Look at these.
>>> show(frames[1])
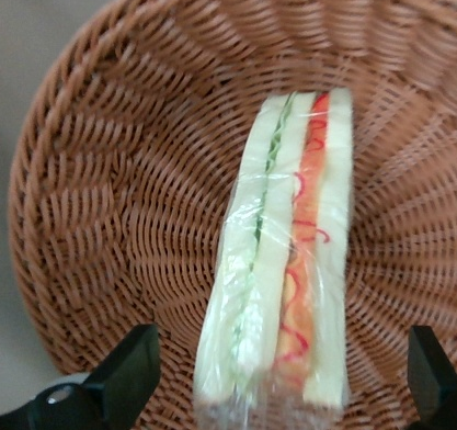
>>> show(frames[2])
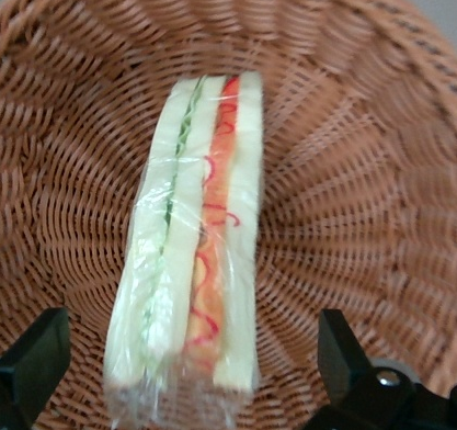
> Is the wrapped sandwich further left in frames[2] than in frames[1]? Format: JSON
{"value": "yes"}
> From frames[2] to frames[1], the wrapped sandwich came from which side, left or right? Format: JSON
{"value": "left"}
